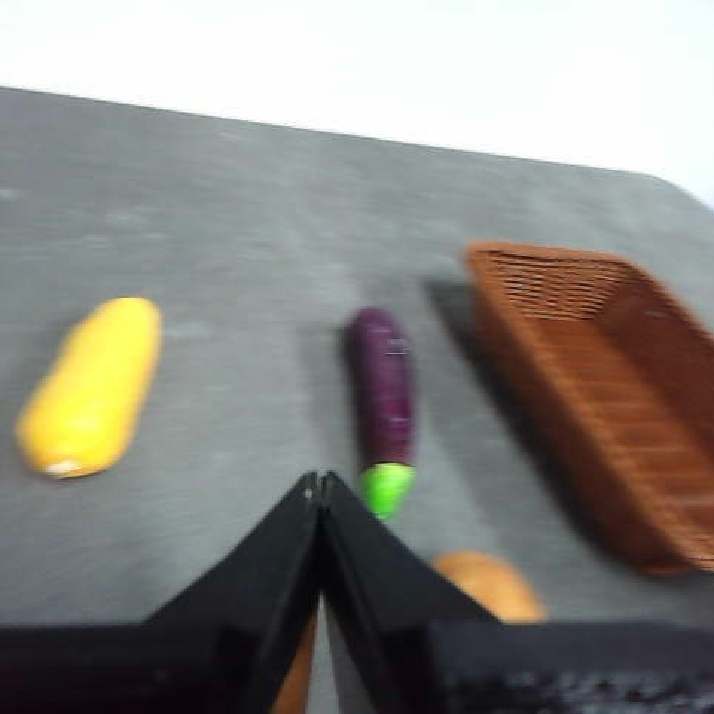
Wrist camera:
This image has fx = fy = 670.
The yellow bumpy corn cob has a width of 5.1 centimeters.
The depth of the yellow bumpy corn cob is 32.3 centimeters.
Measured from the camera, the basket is 52.7 centimeters away.
